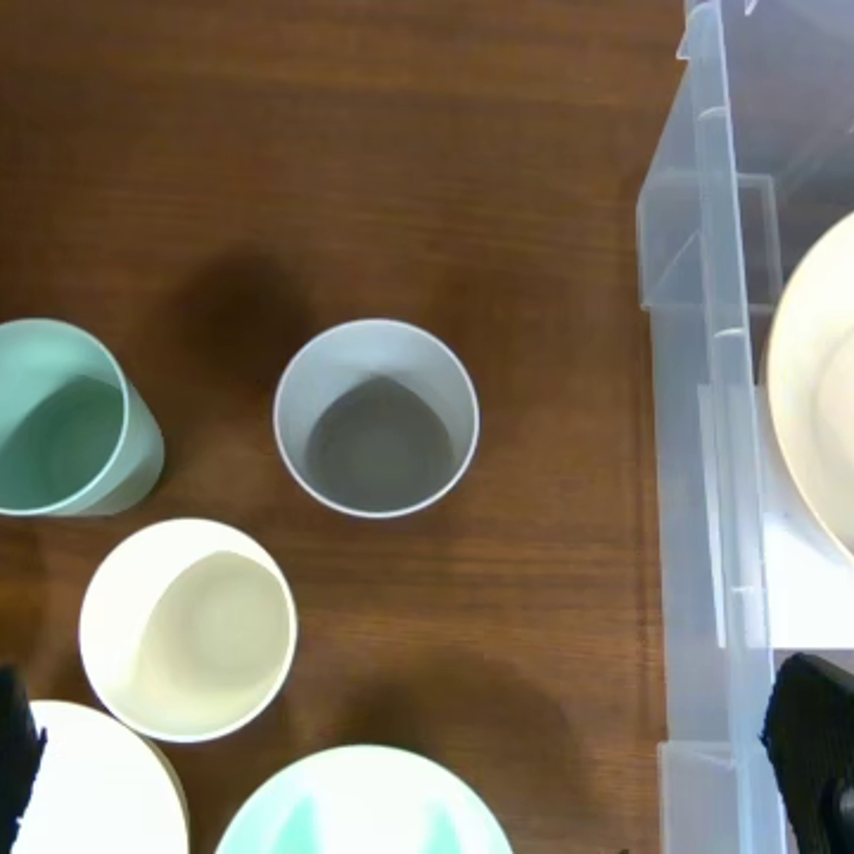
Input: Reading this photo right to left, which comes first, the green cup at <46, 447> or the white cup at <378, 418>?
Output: The white cup.
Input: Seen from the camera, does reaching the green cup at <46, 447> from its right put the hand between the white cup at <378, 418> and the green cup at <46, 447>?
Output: Yes.
